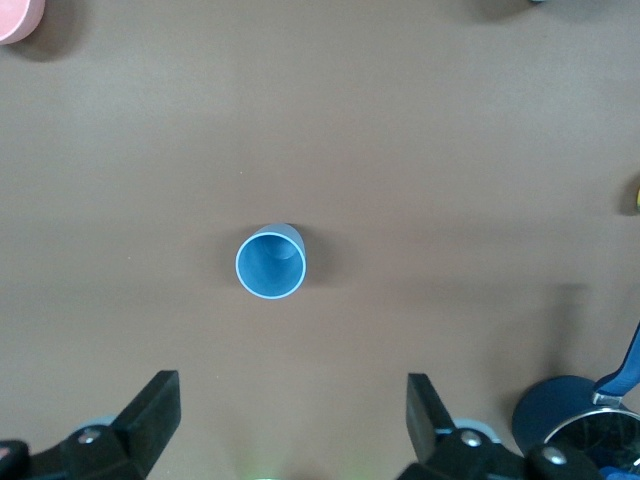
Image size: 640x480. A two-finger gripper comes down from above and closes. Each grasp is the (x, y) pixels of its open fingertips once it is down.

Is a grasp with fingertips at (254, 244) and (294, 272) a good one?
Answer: No

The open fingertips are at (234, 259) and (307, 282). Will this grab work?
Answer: Yes

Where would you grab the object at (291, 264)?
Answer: [[238, 244], [309, 274]]

